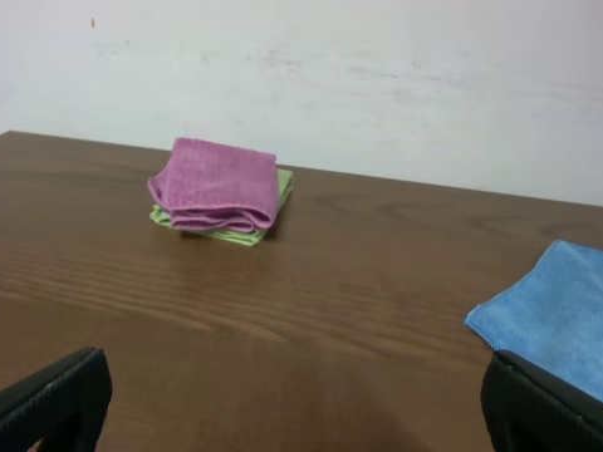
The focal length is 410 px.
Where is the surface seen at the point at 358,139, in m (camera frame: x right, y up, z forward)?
(0.087, 0.132, 0.629)

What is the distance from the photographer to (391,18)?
1.788 feet

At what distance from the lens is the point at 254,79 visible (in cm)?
61.0

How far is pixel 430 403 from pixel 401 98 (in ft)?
1.433

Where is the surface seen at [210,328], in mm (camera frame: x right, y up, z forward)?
(-74, -83, 330)

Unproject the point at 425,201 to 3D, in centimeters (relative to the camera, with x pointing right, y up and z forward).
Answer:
(16.9, 3.4, 56.4)

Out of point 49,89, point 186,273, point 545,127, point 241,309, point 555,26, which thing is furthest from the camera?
point 49,89

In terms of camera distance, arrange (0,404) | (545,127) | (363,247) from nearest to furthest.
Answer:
(0,404) < (363,247) < (545,127)

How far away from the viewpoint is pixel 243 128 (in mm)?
649

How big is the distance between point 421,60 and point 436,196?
189mm

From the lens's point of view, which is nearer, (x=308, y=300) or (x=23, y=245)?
(x=308, y=300)

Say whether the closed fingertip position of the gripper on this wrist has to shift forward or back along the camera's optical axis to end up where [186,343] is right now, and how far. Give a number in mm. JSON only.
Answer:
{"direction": "forward", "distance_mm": 218}

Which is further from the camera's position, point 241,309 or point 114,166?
point 114,166

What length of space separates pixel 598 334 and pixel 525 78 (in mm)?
357

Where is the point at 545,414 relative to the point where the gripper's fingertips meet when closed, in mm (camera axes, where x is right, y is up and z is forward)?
(47, 0, -22)

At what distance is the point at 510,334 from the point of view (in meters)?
0.348

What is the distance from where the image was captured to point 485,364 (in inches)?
12.63

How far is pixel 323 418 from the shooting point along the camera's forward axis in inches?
10.59

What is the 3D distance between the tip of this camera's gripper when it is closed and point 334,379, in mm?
218

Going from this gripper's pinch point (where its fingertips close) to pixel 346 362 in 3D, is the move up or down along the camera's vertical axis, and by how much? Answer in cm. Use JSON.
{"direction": "down", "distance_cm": 7.0}

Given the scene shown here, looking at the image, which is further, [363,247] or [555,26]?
[555,26]

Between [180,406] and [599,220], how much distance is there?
1.906ft

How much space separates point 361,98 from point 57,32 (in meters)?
0.472

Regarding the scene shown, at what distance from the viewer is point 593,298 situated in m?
0.403

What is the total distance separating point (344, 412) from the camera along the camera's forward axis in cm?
27.5

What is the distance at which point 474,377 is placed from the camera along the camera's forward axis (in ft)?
1.017

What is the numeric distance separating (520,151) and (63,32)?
70.6 centimetres
